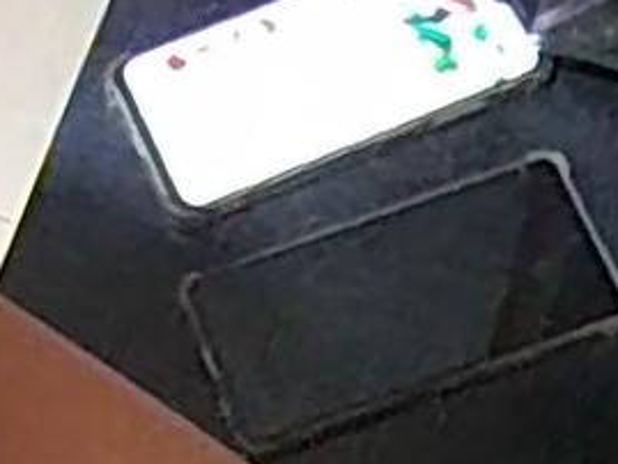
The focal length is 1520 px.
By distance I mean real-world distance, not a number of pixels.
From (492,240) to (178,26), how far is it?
0.155 meters

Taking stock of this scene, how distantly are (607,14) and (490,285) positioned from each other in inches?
4.35

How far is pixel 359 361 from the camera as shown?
0.580 metres

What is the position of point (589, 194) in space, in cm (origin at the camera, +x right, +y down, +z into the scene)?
(11.1, -1.5, 61.9)

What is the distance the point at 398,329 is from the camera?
0.586 meters

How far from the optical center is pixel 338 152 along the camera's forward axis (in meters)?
0.614

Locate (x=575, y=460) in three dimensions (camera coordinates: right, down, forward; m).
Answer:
(0.101, 0.087, 0.583)

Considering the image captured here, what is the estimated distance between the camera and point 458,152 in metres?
0.619

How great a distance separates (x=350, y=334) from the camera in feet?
1.916

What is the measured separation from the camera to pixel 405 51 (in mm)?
634

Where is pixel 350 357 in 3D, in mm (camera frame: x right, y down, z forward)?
(16, 48, 581)

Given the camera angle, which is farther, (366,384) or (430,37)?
(430,37)

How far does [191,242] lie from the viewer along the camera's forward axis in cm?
59.4

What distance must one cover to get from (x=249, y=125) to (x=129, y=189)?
0.055 metres

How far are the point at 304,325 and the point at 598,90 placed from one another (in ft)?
0.516

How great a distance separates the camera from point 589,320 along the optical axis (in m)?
0.586

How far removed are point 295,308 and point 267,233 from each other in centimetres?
3.4

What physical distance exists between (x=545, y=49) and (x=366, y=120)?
7.5 cm

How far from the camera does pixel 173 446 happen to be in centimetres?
38.3
